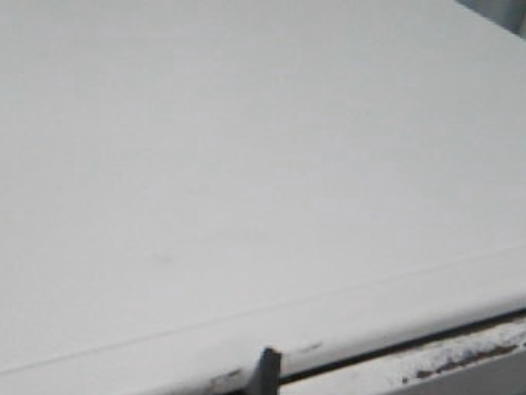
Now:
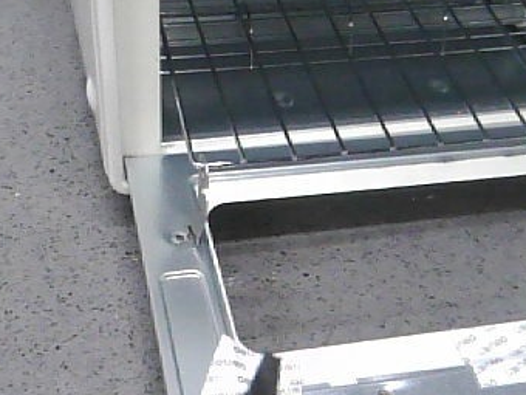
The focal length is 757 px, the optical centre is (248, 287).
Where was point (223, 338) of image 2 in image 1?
out of view
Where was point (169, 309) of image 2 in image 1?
out of view
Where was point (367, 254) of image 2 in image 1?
out of view
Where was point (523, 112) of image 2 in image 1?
out of view
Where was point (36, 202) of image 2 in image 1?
out of view
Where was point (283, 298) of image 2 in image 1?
out of view
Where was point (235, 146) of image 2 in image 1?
out of view
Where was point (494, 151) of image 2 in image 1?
out of view
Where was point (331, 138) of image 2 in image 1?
out of view
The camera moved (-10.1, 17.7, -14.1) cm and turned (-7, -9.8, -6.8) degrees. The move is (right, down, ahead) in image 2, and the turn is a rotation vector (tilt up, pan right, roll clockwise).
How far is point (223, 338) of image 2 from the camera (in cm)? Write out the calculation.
Same point in image 1: out of view, so can't triangulate
Estimated depth ≈ 30.1 cm
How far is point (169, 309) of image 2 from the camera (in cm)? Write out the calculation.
Same point in image 1: out of view, so can't triangulate
Estimated depth ≈ 31.0 cm
